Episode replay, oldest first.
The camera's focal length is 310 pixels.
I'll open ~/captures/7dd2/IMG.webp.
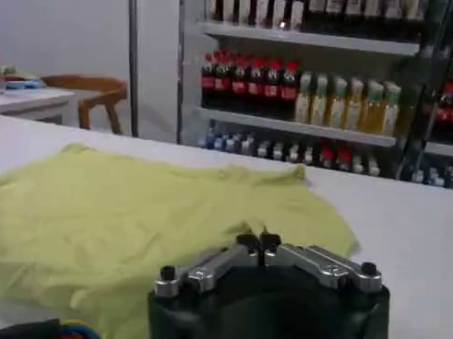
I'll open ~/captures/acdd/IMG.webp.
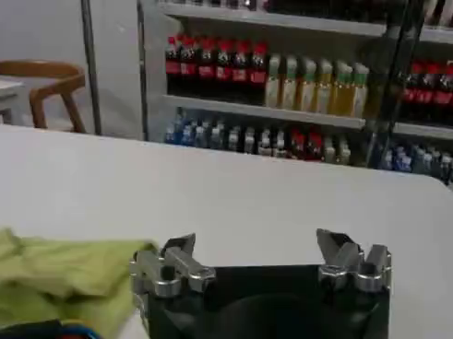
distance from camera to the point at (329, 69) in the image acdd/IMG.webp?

1.21 m

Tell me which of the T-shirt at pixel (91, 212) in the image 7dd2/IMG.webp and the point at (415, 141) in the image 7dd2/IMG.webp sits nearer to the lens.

the T-shirt at pixel (91, 212) in the image 7dd2/IMG.webp

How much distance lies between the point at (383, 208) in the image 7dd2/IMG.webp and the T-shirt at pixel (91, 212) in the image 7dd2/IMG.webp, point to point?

0.43 m

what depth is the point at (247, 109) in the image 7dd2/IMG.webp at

1.38 m

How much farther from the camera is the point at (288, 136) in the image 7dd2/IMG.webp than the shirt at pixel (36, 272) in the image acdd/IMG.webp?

1.25 m

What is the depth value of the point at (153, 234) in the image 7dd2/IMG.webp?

0.37 m

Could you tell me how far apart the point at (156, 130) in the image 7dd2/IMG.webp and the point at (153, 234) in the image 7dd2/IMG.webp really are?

1.88 m

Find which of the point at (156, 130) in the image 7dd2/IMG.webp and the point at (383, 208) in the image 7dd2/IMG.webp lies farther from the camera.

the point at (156, 130) in the image 7dd2/IMG.webp

